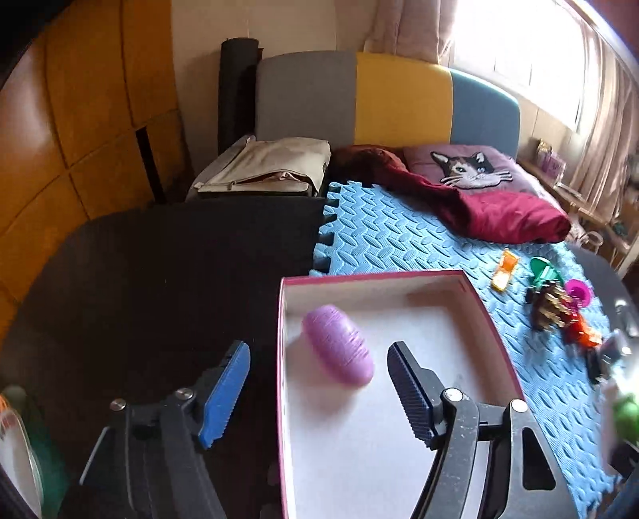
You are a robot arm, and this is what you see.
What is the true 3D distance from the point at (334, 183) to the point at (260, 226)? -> About 0.160 meters.
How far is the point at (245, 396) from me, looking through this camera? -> About 0.183 meters.
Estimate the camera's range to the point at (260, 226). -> About 0.346 meters.
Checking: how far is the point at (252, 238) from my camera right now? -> About 0.329 meters.
